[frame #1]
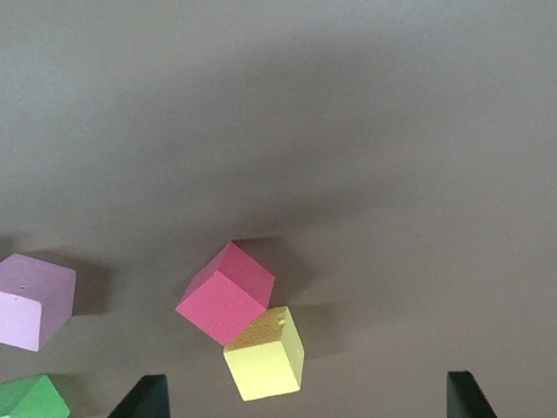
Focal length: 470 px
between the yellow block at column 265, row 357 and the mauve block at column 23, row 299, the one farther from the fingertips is the mauve block.
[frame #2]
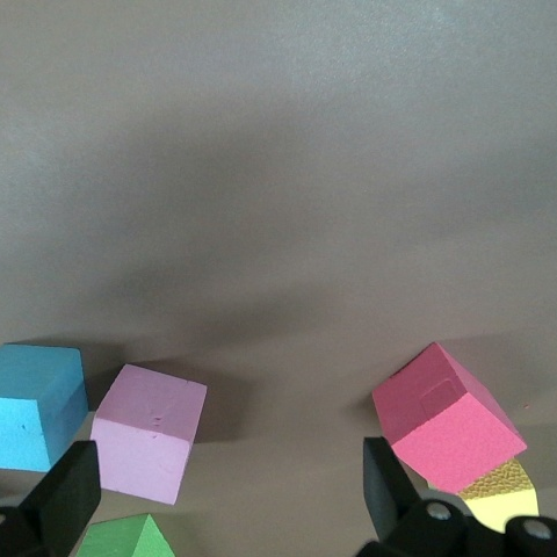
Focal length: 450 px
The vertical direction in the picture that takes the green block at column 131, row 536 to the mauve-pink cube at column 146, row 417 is up.
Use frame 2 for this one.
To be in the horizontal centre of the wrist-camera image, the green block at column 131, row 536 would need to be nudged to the right.
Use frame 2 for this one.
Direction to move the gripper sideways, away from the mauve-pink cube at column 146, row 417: right.
